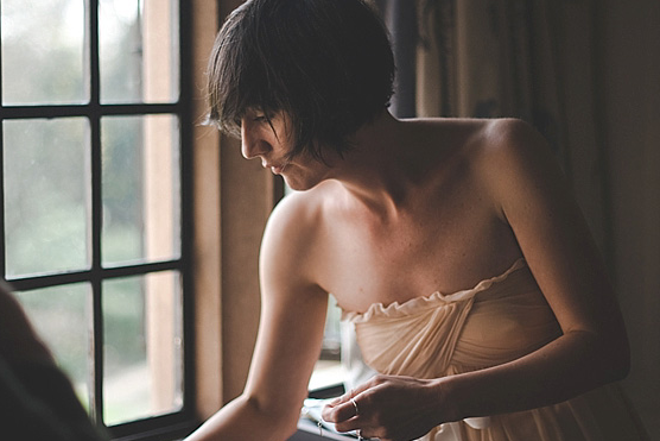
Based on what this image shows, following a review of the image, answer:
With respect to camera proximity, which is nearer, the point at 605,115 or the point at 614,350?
the point at 614,350

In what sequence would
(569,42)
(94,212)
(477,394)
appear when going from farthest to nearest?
(569,42) > (94,212) > (477,394)

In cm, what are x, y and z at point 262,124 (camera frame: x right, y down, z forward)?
(-10, -14, 145)

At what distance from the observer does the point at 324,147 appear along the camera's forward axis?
57.7 inches

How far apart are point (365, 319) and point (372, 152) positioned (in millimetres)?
274

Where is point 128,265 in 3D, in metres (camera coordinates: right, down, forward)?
(-0.42, 0.09, 2.09)

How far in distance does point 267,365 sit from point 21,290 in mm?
558

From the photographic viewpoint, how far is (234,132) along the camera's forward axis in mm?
1489

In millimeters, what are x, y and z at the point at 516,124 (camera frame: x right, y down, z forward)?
(282, -145, 1519)

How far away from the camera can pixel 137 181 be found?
2.12 m

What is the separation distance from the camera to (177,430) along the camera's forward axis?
7.08 ft

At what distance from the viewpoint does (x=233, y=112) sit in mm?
1441

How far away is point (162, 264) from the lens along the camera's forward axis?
2146mm

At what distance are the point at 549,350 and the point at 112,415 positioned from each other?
1033 millimetres

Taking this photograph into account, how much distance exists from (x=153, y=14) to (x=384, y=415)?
1121mm

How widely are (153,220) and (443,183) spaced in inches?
32.3

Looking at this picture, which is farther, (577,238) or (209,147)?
(209,147)

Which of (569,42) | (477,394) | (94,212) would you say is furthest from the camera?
(569,42)

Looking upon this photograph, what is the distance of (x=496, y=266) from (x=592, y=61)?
1174mm

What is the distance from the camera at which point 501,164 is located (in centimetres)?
149

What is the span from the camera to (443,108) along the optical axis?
2116 millimetres

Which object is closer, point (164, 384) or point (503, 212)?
point (503, 212)

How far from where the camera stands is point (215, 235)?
2142 mm
